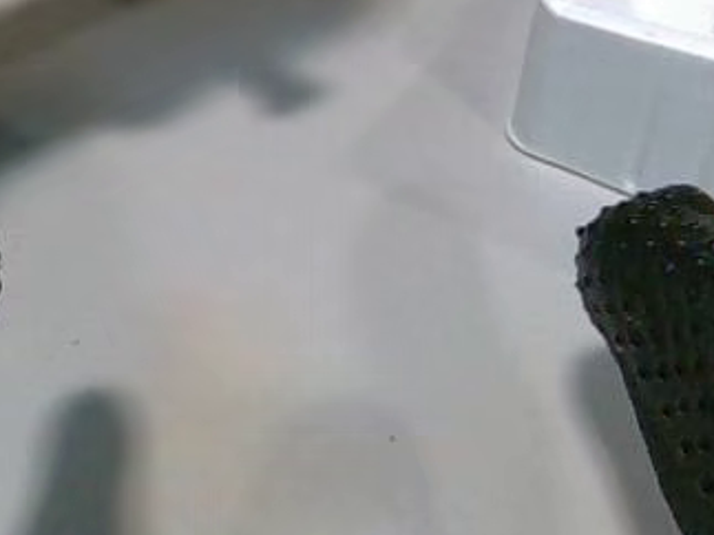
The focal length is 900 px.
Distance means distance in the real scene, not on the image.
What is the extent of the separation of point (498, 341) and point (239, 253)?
0.045 metres

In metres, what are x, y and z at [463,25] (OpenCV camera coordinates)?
(0.023, -0.052, 0.192)

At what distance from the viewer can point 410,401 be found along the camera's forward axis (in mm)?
134

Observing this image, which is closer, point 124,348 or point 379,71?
point 124,348

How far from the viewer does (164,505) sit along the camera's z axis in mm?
123

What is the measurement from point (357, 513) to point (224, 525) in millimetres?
17

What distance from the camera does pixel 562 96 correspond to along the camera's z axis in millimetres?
157

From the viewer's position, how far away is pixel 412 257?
0.499ft

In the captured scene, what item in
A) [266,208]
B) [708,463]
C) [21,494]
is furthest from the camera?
[266,208]

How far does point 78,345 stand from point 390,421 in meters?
0.049

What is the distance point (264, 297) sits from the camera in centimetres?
14.6

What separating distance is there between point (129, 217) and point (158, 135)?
22mm

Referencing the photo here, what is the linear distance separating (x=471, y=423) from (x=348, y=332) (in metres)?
0.023

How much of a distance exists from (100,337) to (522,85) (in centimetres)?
8.4

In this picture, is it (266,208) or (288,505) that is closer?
(288,505)

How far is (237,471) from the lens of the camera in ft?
0.415

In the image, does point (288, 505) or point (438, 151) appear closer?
point (288, 505)

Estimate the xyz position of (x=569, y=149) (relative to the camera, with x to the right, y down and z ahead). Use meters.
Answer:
(0.037, -0.021, 0.164)

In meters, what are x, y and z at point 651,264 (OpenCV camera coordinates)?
(0.029, -0.001, 0.094)

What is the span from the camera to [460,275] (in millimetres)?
149

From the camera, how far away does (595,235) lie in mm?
107

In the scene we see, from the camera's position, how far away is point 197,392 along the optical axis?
0.441ft

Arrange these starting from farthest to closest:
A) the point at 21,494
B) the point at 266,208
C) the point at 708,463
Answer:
1. the point at 266,208
2. the point at 21,494
3. the point at 708,463
